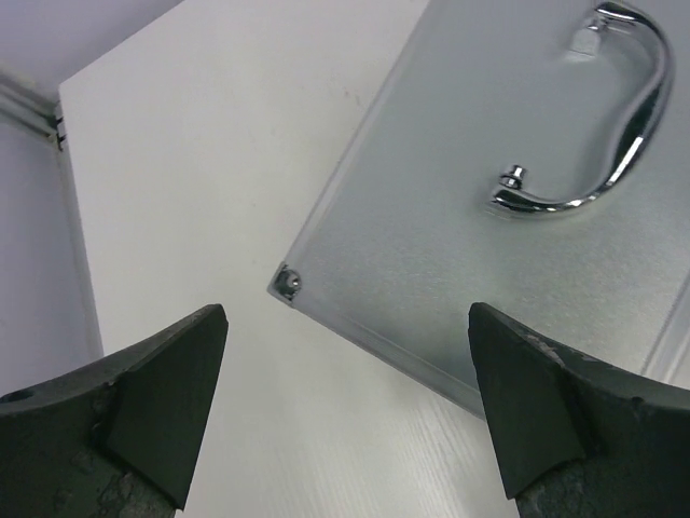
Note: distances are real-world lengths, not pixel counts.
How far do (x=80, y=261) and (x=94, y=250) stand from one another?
8.1 centimetres

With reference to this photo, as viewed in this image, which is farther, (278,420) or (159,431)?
(278,420)

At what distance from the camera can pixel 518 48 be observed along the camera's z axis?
0.605ft

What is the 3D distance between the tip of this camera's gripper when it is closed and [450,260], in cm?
5.2

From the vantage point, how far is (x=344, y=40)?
16.37 inches

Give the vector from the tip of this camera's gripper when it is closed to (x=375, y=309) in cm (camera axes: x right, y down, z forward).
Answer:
(1.3, 0.2, 2.9)

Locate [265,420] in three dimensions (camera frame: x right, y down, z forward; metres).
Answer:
(-0.071, 0.134, 0.347)

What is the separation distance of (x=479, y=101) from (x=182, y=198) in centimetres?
33.8

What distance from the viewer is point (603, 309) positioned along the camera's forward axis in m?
0.152

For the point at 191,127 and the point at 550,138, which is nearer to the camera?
the point at 550,138

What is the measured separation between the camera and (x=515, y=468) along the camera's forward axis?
0.353ft

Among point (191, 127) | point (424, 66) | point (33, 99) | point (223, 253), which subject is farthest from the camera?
point (33, 99)

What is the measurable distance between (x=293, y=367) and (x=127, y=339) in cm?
18.4

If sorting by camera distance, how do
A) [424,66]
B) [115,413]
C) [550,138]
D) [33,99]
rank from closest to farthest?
[115,413] < [550,138] < [424,66] < [33,99]

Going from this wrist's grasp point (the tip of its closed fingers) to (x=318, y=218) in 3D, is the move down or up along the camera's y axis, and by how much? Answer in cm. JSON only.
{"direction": "up", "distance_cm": 3.8}

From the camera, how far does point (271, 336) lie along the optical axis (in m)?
0.364

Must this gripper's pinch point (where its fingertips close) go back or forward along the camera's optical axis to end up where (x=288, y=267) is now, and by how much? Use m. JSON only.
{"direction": "forward", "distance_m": 0.048}

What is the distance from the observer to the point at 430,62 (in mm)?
196

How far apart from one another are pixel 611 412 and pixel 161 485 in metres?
0.096

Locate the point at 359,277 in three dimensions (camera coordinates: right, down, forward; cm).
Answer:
(0.4, 0.9, 18.4)

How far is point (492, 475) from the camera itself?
0.951 feet

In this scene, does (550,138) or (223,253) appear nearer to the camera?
(550,138)

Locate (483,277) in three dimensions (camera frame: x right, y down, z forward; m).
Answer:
(0.053, 0.008, 0.167)

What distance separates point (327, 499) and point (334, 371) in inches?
3.72

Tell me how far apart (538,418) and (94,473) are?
0.294 feet

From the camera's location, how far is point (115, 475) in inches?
3.11

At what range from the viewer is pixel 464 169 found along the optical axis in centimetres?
17.9
